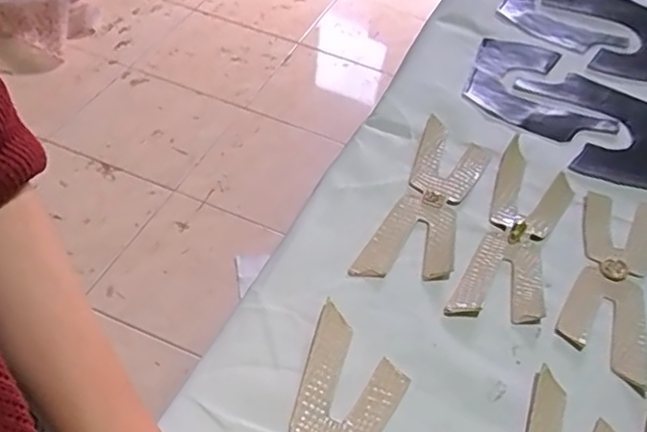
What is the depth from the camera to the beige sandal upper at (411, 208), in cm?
59.8
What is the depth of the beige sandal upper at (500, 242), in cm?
58.1
